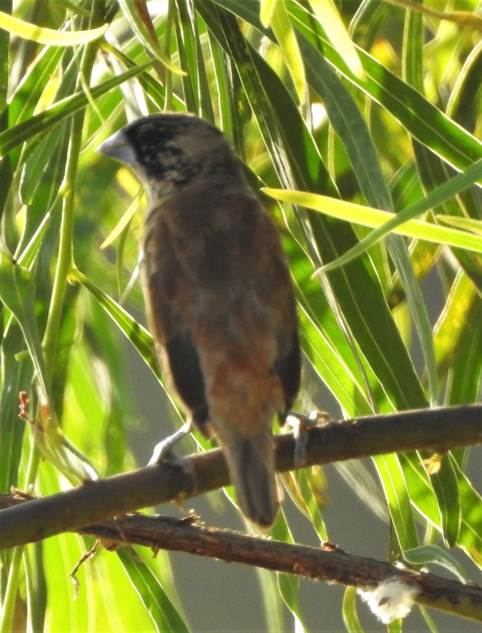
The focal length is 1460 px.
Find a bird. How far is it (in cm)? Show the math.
Location: (214, 293)
Edge pixels: (170, 113), (271, 524)
Size in pixels = sqrt((271 - 170)^2 + (524 - 113)^2) = 423 px
Real size: about 11.3 cm
Distance from the camera = focal length * real size / size in pixels = 1460 * 11.3 / 423 = 39.0 cm
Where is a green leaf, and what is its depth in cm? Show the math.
Location: (436, 559)
Edge pixels: (407, 549), (469, 578)
Size in pixels = sqrt((469 - 407)^2 + (578 - 549)^2) = 68 px
Real size: about 1.6 cm
Distance from the camera = focal length * real size / size in pixels = 1460 * 1.6 / 68 = 34.4 cm
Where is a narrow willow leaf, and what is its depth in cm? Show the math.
Location: (123, 323)
Edge pixels: (75, 269), (161, 383)
Size in pixels = sqrt((161 - 75)^2 + (383 - 269)^2) = 143 px
Real size: about 3.9 cm
Distance from the camera = focal length * real size / size in pixels = 1460 * 3.9 / 143 = 39.8 cm
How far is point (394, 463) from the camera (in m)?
0.371
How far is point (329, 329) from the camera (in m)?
0.375
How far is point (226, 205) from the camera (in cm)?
42.5
